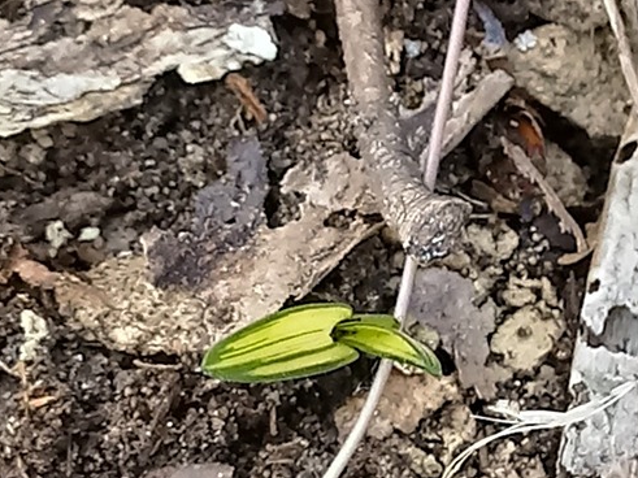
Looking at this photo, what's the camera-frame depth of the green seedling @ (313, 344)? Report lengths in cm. Maybe 21.8 centimeters.
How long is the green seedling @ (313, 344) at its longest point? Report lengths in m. I'd guess 0.027 meters.
